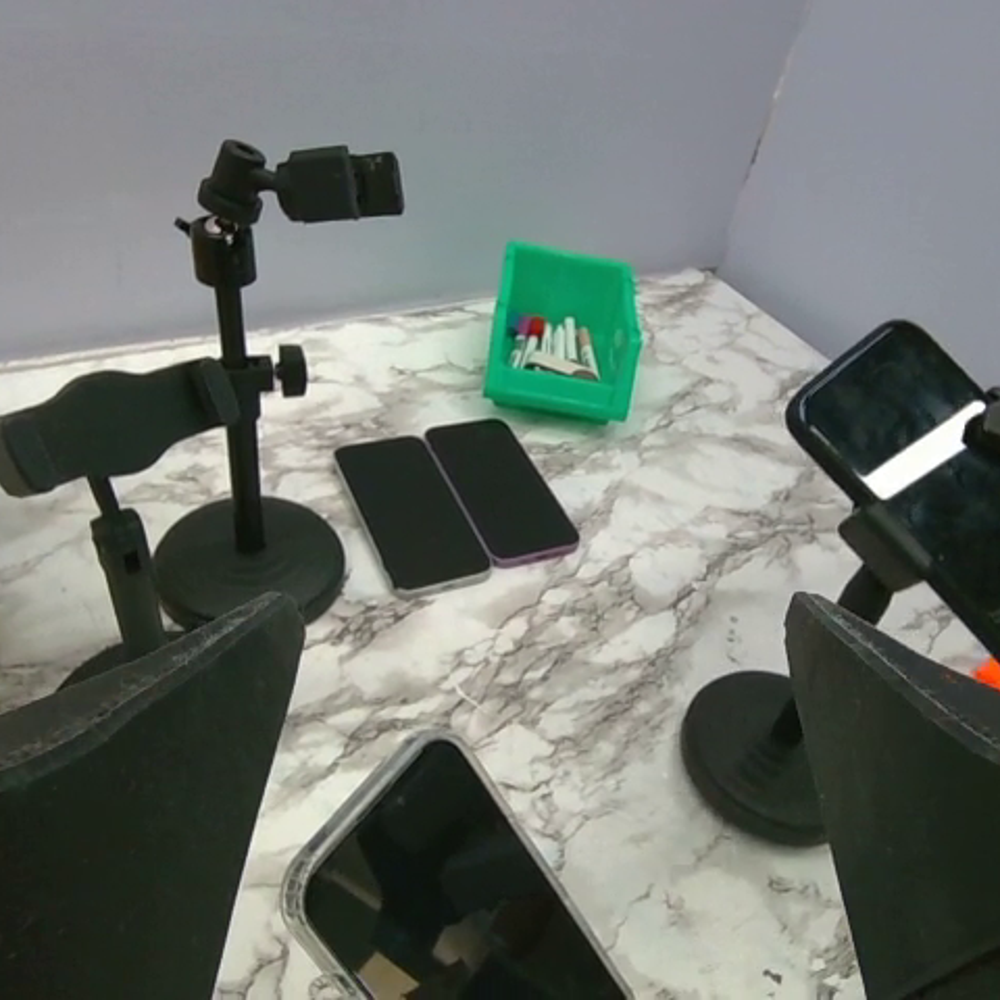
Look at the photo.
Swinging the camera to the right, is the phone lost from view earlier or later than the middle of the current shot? later
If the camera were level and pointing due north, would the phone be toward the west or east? east
